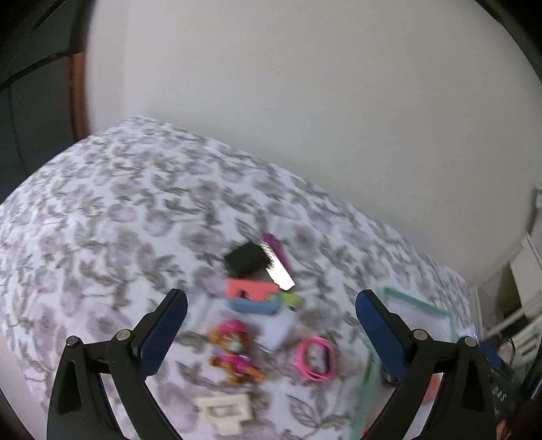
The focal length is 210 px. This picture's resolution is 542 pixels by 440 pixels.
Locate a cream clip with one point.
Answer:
(225, 411)

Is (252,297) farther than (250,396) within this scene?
Yes

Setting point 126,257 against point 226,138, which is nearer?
point 126,257

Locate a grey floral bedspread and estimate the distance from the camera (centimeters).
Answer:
(102, 210), 28.9 centimeters

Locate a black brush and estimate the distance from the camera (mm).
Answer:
[247, 259], 281 mm

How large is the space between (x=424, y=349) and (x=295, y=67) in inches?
20.42

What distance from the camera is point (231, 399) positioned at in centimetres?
15.9

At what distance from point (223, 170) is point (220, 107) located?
21.5 centimetres

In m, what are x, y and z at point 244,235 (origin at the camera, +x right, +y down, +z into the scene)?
(-0.041, 0.005, 0.340)

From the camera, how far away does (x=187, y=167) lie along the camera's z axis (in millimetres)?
423

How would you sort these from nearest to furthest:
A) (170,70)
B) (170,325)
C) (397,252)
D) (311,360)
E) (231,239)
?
(170,325)
(311,360)
(231,239)
(397,252)
(170,70)

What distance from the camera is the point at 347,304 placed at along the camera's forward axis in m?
0.302

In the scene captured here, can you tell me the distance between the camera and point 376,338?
0.255 ft

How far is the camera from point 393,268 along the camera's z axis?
0.378 meters

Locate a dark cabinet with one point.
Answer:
(37, 112)

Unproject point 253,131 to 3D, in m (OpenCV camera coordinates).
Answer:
(-0.043, -0.263, 0.493)

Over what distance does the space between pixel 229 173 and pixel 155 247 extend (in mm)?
237

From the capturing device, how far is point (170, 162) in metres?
0.421

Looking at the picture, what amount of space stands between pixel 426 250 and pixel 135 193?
0.713 m

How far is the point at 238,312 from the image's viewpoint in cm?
25.5

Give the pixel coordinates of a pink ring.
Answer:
(317, 359)

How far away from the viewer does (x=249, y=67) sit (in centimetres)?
39.3
